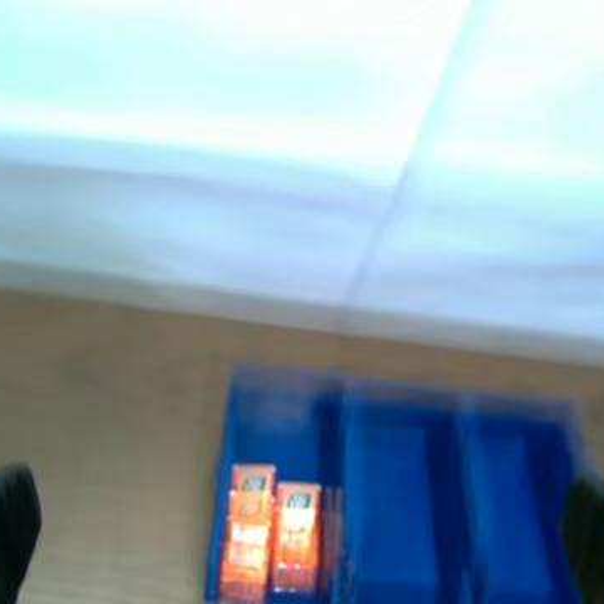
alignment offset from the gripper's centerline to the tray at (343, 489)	right 2.5 centimeters / down 22.3 centimeters
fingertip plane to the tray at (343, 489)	22.4 centimeters
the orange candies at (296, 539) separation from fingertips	36.1 centimeters
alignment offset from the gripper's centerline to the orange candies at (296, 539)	left 0.9 centimeters / down 28.1 centimeters
